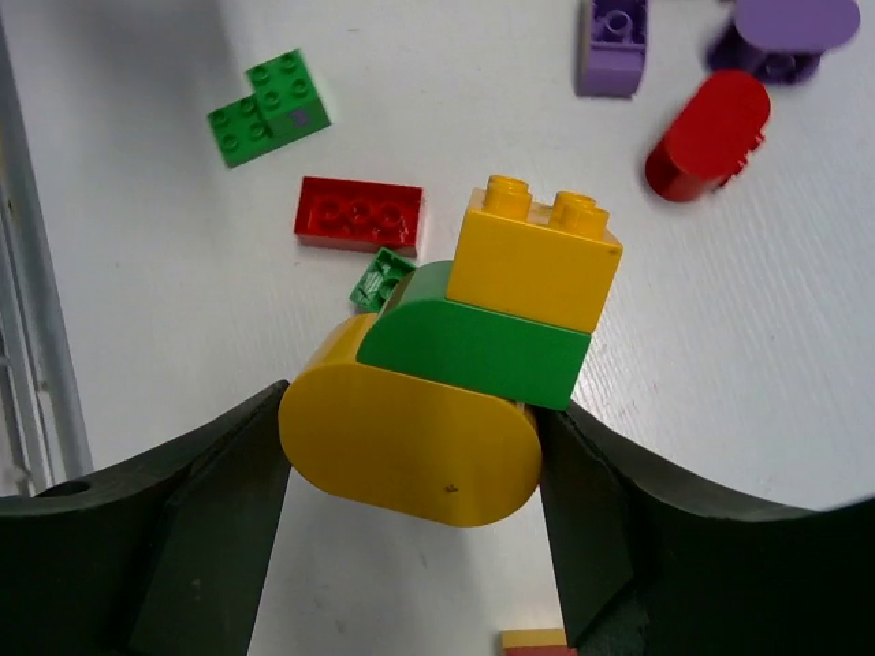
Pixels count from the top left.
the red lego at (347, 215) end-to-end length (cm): 6.3
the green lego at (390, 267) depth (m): 0.271
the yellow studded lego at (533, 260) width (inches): 1.2
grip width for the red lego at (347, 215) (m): 0.034
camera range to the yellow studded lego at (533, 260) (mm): 107
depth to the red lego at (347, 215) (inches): 10.8
